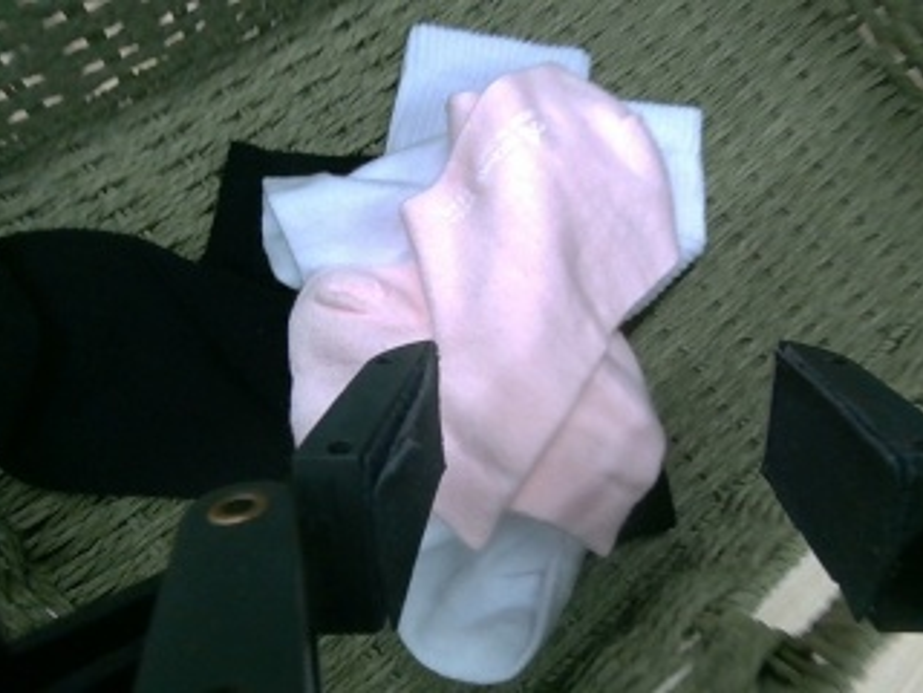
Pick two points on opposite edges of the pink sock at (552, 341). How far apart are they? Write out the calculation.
Real size ≈ 12.1 cm
Edge pixels: (523, 72), (568, 488)
Size in the image = sqrt((568 - 523)^2 + (488 - 72)^2) = 418 px
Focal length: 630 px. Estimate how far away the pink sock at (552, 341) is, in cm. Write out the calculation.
Distance = focal length * real size / size in the image = 630 * 12.1 / 418 = 18.2 cm
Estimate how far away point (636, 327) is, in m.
0.24
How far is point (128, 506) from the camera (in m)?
0.19
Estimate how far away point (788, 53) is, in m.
0.27
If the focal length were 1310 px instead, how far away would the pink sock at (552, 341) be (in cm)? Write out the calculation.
Distance = focal length * real size / size in the image = 1310 * 12.1 / 418 = 37.9 cm
